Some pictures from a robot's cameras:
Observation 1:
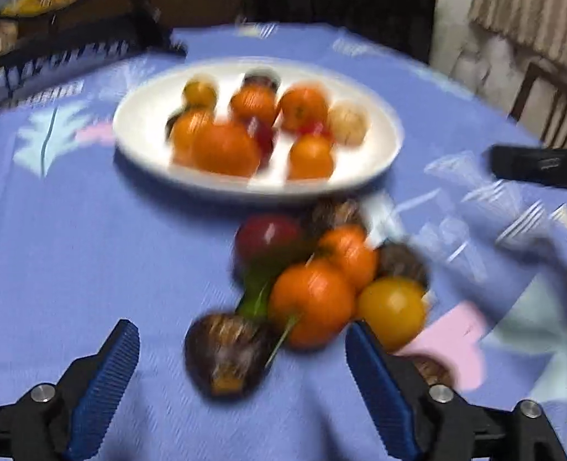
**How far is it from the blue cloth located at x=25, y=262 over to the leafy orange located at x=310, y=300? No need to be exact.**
I'd say 187 mm.

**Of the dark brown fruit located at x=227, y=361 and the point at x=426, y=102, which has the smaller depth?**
That's the dark brown fruit located at x=227, y=361.

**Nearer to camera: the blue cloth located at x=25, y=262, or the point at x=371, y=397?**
The point at x=371, y=397, it seems.

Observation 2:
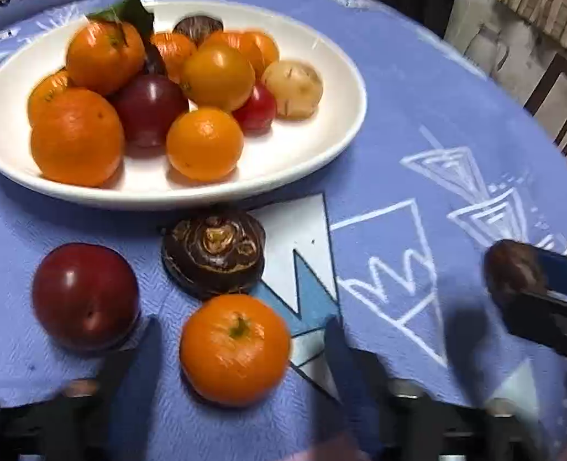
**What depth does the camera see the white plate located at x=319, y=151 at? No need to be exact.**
Roughly 165 mm.

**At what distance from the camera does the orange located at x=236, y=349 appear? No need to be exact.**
Roughly 99 mm.

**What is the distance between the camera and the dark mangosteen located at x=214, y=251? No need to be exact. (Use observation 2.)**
The dark mangosteen located at x=214, y=251 sits about 127 mm away.

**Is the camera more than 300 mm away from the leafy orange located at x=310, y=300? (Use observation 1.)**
no

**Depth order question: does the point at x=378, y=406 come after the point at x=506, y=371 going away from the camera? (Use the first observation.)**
no

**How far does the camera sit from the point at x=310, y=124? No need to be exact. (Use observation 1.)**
Looks like 281 mm.

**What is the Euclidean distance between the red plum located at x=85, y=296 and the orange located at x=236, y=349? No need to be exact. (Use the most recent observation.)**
Close to 50 mm.

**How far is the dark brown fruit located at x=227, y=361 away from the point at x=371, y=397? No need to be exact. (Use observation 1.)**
Roughly 68 mm.

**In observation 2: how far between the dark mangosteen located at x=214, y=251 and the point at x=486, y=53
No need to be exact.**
1504 mm

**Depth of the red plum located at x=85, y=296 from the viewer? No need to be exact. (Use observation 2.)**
Depth: 91 mm.

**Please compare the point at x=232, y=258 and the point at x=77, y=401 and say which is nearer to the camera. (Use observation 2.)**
Should be the point at x=77, y=401.

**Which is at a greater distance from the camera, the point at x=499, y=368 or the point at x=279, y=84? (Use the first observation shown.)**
I'd go with the point at x=279, y=84.

